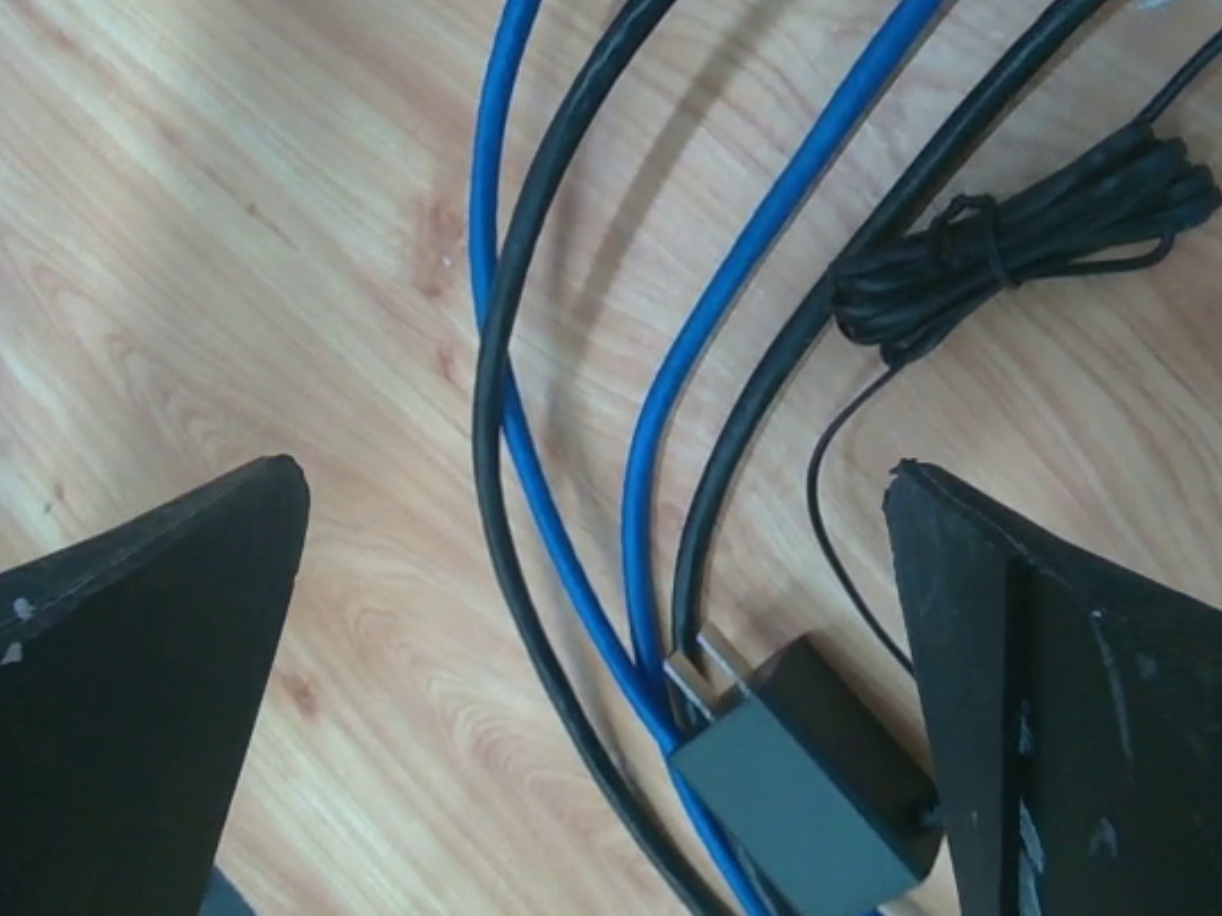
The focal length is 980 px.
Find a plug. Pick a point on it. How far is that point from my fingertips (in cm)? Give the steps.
Where the fingertips would meet: pixel (583, 484), depth ≈ 14.9 cm
Plug: pixel (803, 774), depth ≈ 19.6 cm
Ahead = object depth - fingertip depth = 19.6 - 14.9 = 4.7 cm
Right of the fingertips ≈ 4.3 cm
Down from the fingertips ≈ 6.5 cm
Distance = sqrt(ahead^2 + right^2 + down^2) = sqrt(4.7^2 + 4.3^2 + 6.5^2) = 9.1 cm
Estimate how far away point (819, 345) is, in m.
0.199
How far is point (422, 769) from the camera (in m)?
0.298
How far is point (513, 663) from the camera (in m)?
0.266
